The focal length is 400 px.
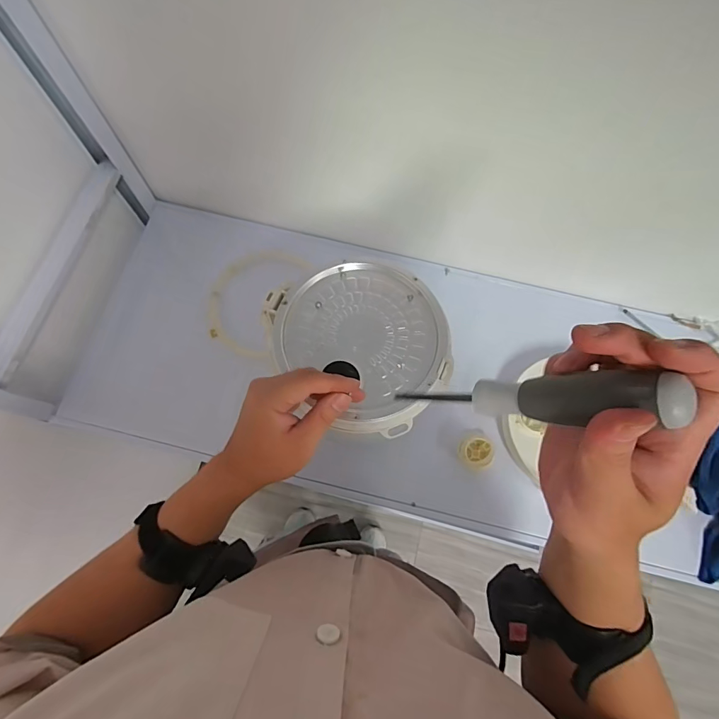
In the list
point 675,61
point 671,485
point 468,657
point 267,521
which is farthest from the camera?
point 267,521

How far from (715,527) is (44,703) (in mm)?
765

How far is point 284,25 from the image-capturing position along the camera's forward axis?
21.62 inches

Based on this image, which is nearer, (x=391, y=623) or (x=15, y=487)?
(x=391, y=623)

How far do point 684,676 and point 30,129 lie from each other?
89.68 inches

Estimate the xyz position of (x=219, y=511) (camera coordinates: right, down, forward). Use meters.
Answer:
(-0.123, 0.133, 0.356)

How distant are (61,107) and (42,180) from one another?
0.100m

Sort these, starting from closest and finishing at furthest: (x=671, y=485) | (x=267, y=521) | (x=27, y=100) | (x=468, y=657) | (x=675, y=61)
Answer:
1. (x=671, y=485)
2. (x=468, y=657)
3. (x=27, y=100)
4. (x=675, y=61)
5. (x=267, y=521)

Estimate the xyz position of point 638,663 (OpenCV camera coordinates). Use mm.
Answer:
(206, 224, 298)

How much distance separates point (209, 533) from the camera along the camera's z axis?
1.158 feet

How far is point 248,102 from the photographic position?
610 mm

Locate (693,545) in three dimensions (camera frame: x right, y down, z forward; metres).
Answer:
(0.478, 0.267, 0.580)

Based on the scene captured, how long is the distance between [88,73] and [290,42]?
0.864 ft

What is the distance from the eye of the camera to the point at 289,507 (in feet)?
4.584

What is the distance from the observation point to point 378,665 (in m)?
0.248

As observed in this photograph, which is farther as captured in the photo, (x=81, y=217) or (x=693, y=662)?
(x=693, y=662)

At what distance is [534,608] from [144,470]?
82.1 cm

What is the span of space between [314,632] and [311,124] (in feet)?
2.217

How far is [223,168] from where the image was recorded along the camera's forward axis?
0.662 metres

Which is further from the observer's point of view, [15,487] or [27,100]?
[15,487]

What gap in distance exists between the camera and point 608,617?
0.270 m

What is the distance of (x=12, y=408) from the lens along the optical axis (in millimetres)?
547

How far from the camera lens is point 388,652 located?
26.0cm
